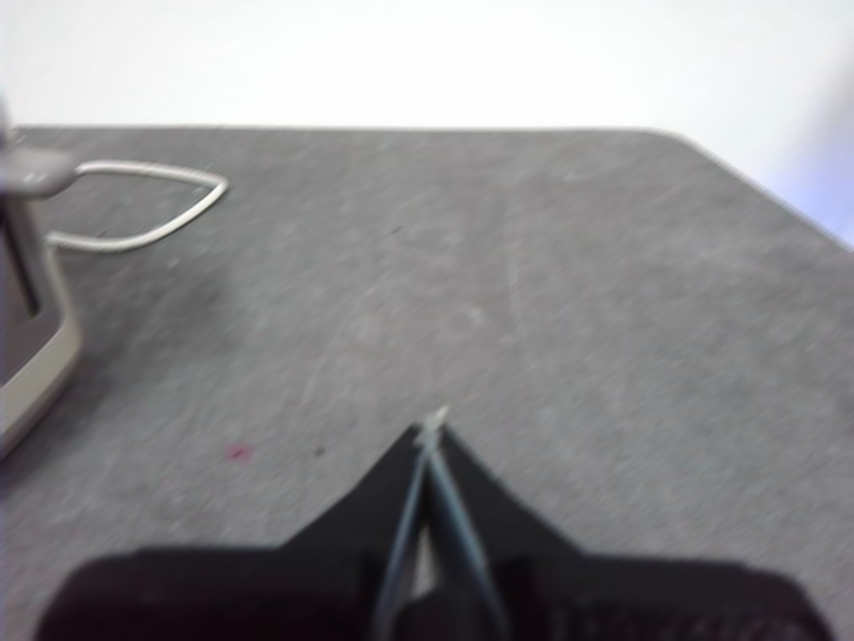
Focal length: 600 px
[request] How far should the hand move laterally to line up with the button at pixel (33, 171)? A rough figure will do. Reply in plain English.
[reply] I need to move sideways to line up with the button at pixel (33, 171), and the move is 15 cm left.
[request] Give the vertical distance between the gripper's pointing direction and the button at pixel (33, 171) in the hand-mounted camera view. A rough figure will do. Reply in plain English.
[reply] On the wrist cam picture, the button at pixel (33, 171) is away from where the fingers aim, vertically, by 4 cm up.
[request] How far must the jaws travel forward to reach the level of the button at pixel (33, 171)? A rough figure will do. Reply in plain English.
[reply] In the pointing direction, the distance still to close between the jaws and the button at pixel (33, 171) is 12 cm.
